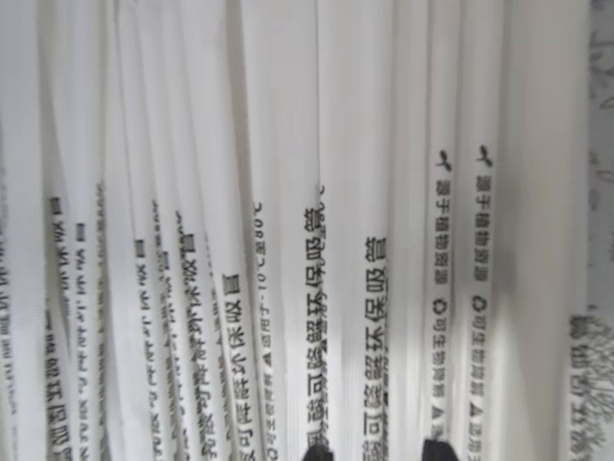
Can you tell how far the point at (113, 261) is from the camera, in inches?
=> That's 6.3 in.
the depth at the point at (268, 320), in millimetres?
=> Close to 143 mm.
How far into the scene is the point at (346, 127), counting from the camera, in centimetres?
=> 12.6 cm, roughly.
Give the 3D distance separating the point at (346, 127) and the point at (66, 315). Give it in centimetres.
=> Around 11.6 cm.
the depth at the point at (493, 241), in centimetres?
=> 11.9 cm.
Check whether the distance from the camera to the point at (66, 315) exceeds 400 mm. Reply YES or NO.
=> NO
